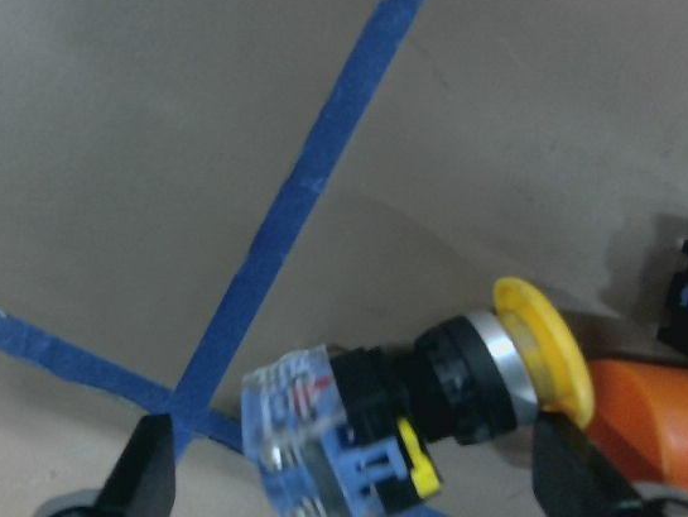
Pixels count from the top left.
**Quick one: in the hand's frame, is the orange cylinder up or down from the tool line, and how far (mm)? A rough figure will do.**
up 14 millimetres

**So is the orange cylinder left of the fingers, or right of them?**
right

